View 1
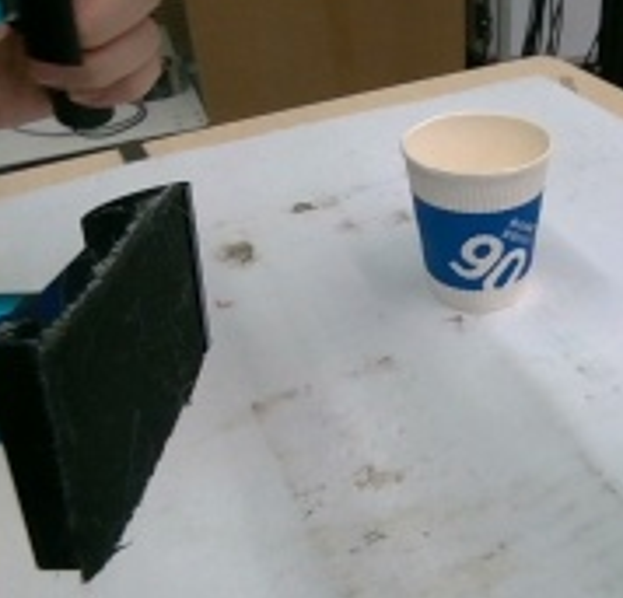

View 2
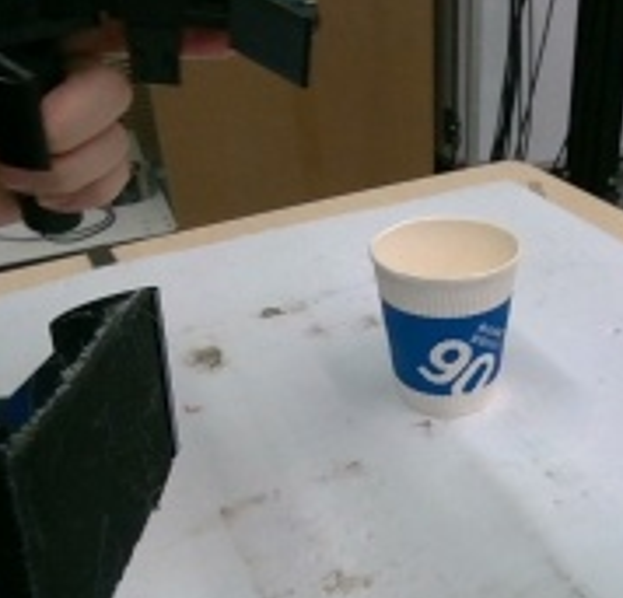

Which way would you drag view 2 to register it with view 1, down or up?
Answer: up
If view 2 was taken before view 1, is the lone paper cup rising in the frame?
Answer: yes
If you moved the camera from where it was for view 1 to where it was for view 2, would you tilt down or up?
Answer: up
